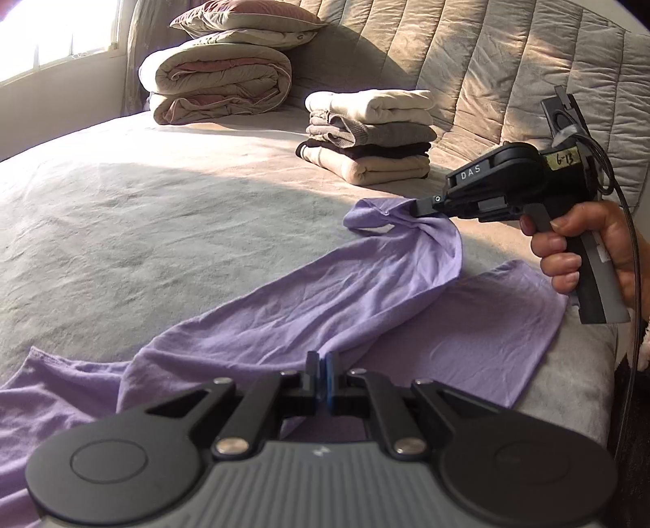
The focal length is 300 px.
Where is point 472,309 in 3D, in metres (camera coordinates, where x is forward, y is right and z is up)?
(0.244, 0.134, -0.020)

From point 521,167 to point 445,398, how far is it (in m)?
0.169

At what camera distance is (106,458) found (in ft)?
0.151

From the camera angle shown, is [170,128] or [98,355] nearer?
[98,355]

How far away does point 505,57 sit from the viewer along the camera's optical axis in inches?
19.66

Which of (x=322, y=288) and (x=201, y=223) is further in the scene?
(x=201, y=223)

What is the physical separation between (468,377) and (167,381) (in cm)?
19.1

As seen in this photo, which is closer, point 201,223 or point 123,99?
point 201,223

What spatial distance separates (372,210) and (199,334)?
0.653ft

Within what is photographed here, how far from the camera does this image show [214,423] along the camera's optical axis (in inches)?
2.85

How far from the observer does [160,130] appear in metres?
0.691

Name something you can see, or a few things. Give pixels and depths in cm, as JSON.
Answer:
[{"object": "grey bedspread", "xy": [142, 228], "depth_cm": 29.3}, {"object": "quilted headboard", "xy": [508, 61], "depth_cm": 49.8}, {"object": "lilac garment", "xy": [325, 301], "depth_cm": 23.1}]

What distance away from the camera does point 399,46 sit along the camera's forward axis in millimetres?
689

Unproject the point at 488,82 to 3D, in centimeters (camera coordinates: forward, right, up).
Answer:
(55.2, 42.6, 51.7)

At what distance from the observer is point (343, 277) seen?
0.251m

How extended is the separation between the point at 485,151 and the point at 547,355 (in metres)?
0.590

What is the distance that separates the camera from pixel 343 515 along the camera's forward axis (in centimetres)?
4.1

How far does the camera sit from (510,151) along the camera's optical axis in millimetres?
162
